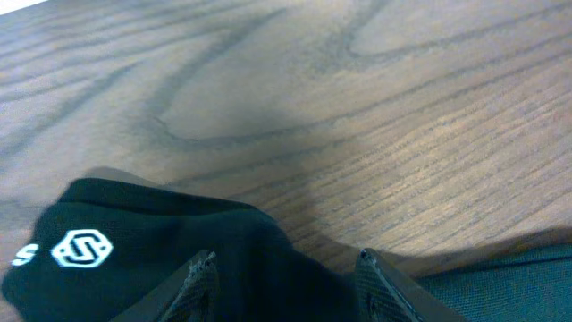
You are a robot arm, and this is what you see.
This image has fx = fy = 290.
### left or right of the gripper, the white logo at column 82, row 250?
Left

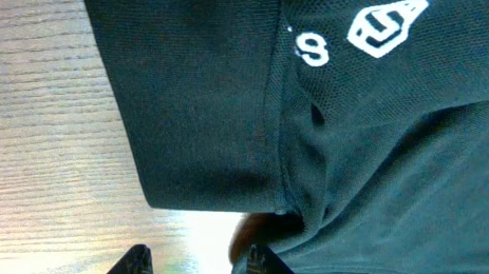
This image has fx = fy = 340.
### left or right of the gripper, the fabric at column 286, row 123?
Right

